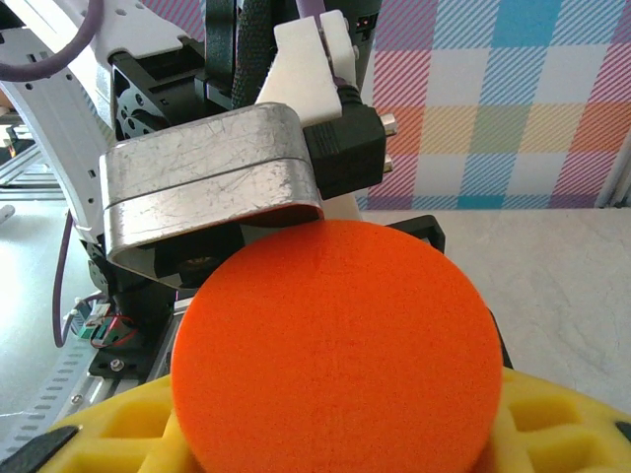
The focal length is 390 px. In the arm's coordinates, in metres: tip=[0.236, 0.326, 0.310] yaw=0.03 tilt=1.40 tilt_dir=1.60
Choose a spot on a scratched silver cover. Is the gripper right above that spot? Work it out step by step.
Scratched silver cover: at (212, 182)
Spot straight below the gripper: (317, 383)
Offset right in the image ≈ -0.018 m
Offset up in the image ≈ 0.007 m
Image right, in the arm's axes = (cos(yaw), sin(yaw)) = (cos(0.03), sin(0.03)) = (1.000, 0.030)
Image up, in the arm's axes = (-sin(yaw), cos(yaw)) = (-0.030, 1.000)
Move = offset right × image right + offset up × image up = -0.018 × (1.000, 0.030) + 0.007 × (-0.030, 1.000) = (-0.018, 0.006) m
New position = tip + move = (0.236, 0.326) + (-0.018, 0.006) = (0.218, 0.332) m
Distance to move = √((-0.018)² + 0.006²) = 0.019 m
Lined up (within 0.02 m)? 0.019 < 0.02, so yes
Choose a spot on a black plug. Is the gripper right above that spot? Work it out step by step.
Black plug: at (353, 148)
Spot straight below the gripper: (317, 383)
Offset right in the image ≈ 0.008 m
Offset up in the image ≈ 0.019 m
Image right, in the arm's axes = (cos(yaw), sin(yaw)) = (cos(0.03), sin(0.03)) = (1.000, 0.030)
Image up, in the arm's axes = (-sin(yaw), cos(yaw)) = (-0.030, 1.000)
Move = offset right × image right + offset up × image up = 0.008 × (1.000, 0.030) + 0.019 × (-0.030, 1.000) = (0.007, 0.019) m
New position = tip + move = (0.236, 0.326) + (0.007, 0.019) = (0.243, 0.345) m
Distance to move = √(0.007² + 0.019²) = 0.02025 m
Lined up (within 0.02 m)? 0.02025 ≥ 0.02, so no
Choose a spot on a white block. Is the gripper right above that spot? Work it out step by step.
White block: at (308, 59)
Spot straight below the gripper: (317, 383)
Offset right in the image ≈ -0.001 m
Offset up in the image ≈ 0.038 m
Image right, in the arm's axes = (cos(yaw), sin(yaw)) = (cos(0.03), sin(0.03)) = (1.000, 0.030)
Image up, in the arm's axes = (-sin(yaw), cos(yaw)) = (-0.030, 1.000)
Move = offset right × image right + offset up × image up = -0.001 × (1.000, 0.030) + 0.038 × (-0.030, 1.000) = (-0.002, 0.038) m
New position = tip + move = (0.236, 0.326) + (-0.002, 0.038) = (0.234, 0.364) m
Distance to move = √((-0.002)² + 0.038²) = 0.038 m
Lined up (within 0.02 m)? 0.038 ≥ 0.02, so no
